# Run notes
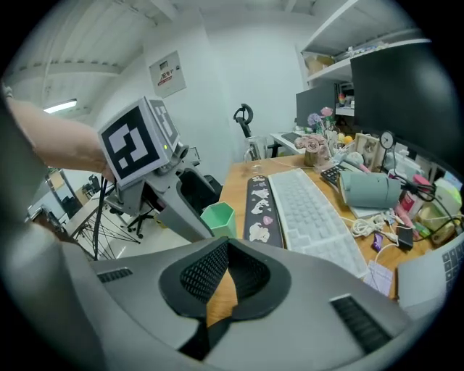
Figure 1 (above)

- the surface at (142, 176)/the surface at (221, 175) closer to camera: The surface at (142, 176).
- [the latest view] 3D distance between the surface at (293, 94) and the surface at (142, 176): 1.712 m.
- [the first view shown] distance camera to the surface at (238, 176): 0.521 m.
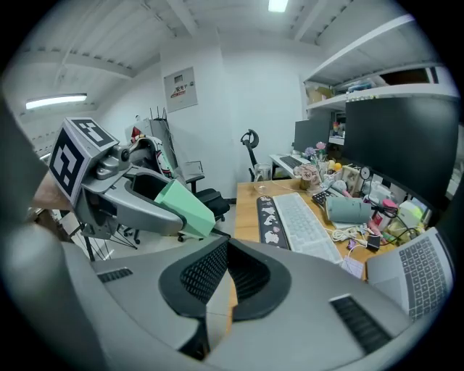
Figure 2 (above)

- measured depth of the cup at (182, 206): 0.132 m.
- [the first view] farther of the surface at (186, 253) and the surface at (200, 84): The surface at (200, 84).
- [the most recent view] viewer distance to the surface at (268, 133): 1.395 m.
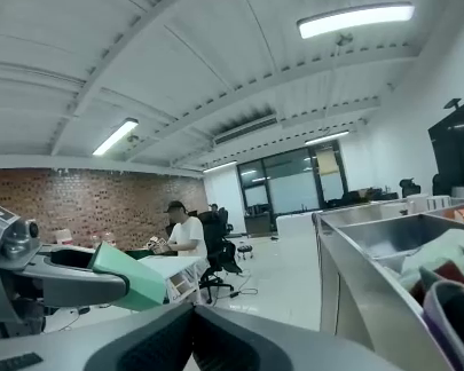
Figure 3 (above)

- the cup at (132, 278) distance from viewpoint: 0.133 m.
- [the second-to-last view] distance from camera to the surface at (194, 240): 1.214 m.
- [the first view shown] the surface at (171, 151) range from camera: 0.110 m.
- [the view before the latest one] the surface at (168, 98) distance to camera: 1.186 m.
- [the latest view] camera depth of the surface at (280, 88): 2.736 m.
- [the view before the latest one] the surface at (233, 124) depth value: 1.366 m.
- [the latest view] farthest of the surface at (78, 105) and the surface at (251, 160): The surface at (251, 160).
